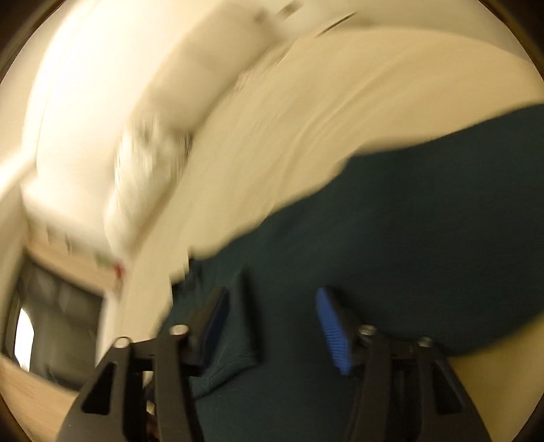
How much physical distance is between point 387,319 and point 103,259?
3.050 m

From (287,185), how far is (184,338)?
20.7 cm

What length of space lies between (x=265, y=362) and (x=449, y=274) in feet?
0.473

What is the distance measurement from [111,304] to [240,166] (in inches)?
112.39

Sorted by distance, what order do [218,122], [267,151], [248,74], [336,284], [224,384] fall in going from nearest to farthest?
[336,284], [224,384], [267,151], [218,122], [248,74]

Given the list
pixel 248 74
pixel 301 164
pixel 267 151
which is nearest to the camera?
pixel 301 164

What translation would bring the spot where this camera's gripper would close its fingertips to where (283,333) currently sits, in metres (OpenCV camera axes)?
(0.007, 0.038, 0.017)

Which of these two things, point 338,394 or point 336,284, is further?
point 336,284

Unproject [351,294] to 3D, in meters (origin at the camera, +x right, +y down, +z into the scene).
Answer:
(0.048, 0.037, 0.119)

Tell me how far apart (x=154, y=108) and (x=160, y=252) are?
4.155ft

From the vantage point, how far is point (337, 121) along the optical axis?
0.218 metres

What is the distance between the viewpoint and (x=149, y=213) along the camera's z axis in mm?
1081

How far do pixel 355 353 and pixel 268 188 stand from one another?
0.791 ft

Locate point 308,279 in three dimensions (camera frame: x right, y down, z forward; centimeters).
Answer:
(2.6, 3.3, 15.1)

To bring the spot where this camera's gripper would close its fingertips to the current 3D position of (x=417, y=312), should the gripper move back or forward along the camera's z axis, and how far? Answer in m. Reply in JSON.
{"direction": "back", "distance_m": 0.047}

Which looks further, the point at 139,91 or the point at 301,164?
the point at 139,91

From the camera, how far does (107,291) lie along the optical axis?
6.618 feet

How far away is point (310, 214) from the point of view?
17.8cm

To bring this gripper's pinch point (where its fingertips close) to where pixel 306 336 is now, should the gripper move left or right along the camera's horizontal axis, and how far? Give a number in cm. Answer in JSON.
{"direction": "right", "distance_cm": 2.2}

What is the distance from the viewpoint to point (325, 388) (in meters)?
0.100

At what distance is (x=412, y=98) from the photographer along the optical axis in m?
0.148

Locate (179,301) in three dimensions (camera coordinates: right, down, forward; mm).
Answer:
(-160, 114, 321)

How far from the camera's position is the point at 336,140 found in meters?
0.207

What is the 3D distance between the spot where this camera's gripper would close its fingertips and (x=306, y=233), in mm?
64

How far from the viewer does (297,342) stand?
132mm

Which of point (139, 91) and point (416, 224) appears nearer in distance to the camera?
point (416, 224)

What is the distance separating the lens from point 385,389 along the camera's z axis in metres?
0.040
